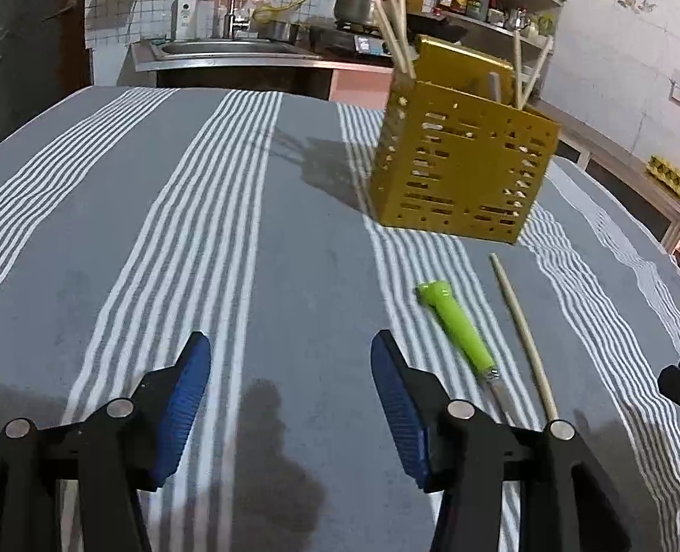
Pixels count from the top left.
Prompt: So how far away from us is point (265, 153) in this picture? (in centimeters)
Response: Roughly 37.0 centimeters.

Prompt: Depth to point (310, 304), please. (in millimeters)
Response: 227 millimeters, roughly.

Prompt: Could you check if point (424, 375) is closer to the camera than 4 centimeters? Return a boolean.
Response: false

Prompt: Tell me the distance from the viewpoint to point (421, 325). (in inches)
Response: Depth: 9.2 inches.

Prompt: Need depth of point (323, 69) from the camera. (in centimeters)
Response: Point (323, 69) sits about 104.5 centimeters away.

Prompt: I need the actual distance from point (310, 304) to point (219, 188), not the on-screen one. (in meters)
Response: It comes to 0.147 meters.

